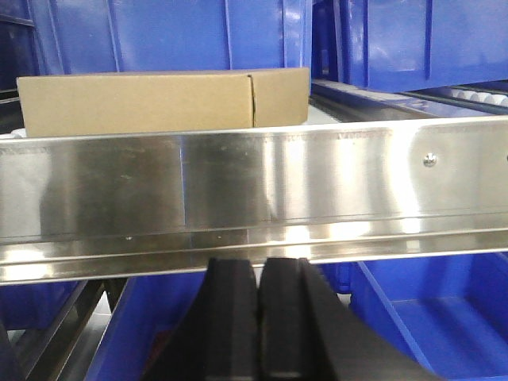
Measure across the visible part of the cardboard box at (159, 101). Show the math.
Physical size: about 26.3 cm
Endpoints: (21, 107), (309, 96)
Size in pixels = sqrt((309 - 21)^2 + (107 - 96)^2) = 288 px
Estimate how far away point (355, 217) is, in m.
0.27
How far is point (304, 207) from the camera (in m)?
0.26
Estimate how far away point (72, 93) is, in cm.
32.0
